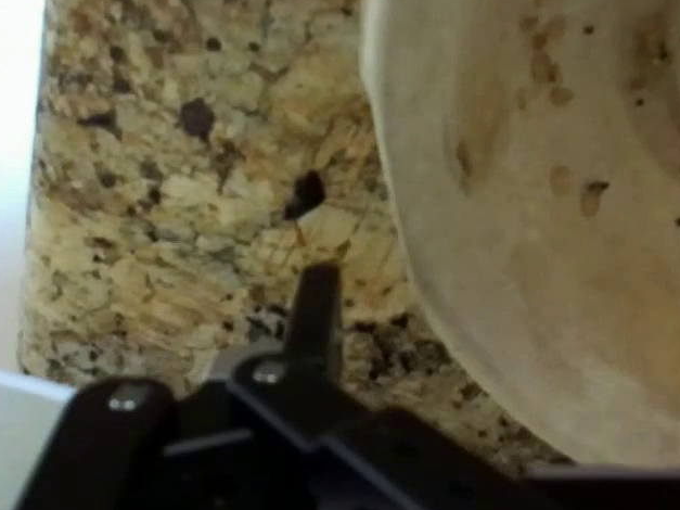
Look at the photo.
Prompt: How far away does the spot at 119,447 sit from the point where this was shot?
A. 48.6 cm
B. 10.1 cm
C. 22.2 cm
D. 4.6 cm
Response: B

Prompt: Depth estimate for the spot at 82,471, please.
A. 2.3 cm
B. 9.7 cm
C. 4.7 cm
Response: B

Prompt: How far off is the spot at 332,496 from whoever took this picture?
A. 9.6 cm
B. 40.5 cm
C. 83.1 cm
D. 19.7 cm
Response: A

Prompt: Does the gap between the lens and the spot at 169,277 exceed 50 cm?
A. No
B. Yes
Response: A

